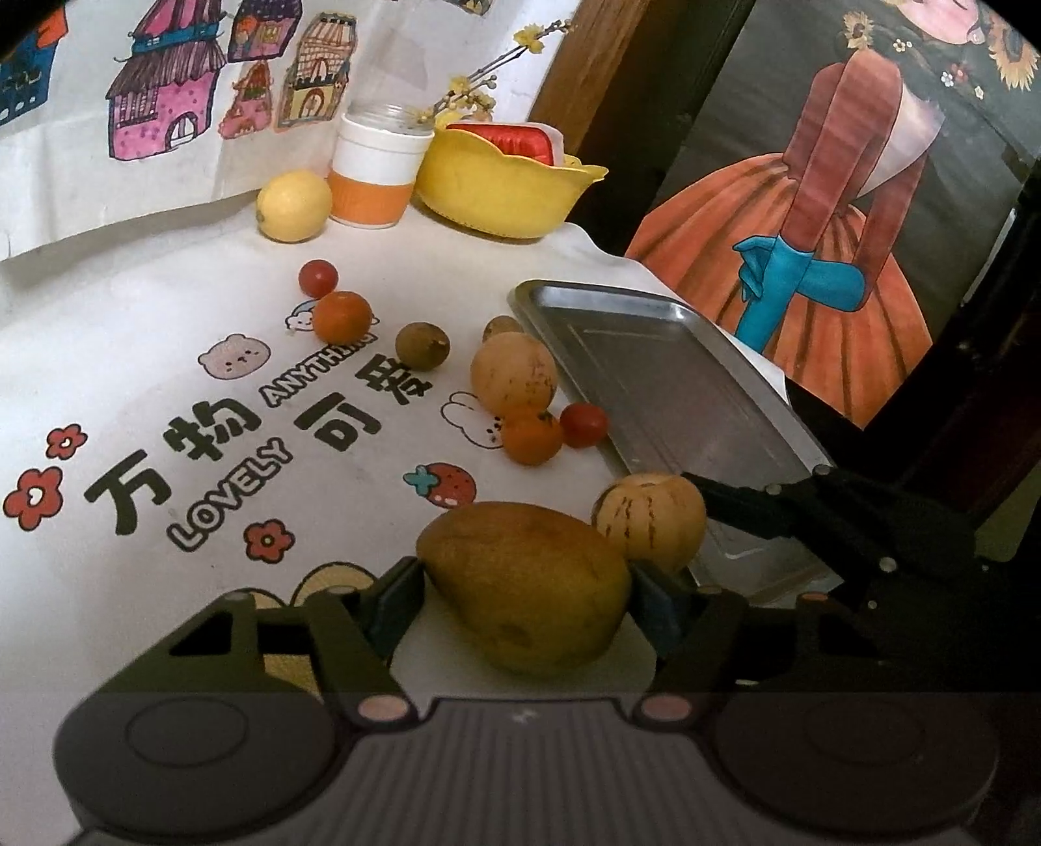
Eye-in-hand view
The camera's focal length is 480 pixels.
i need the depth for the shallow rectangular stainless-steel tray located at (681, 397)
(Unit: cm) Around 34.0 centimeters.
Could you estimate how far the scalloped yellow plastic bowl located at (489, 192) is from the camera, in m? About 0.391 meters from the camera.
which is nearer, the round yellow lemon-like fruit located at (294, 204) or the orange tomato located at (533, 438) The orange tomato.
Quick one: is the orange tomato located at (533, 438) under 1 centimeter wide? nope
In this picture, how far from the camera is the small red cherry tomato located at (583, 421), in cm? I'd estimate 24.4 centimeters.
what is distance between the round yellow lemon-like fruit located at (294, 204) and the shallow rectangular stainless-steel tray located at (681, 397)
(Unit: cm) Roughly 31.4 centimeters.
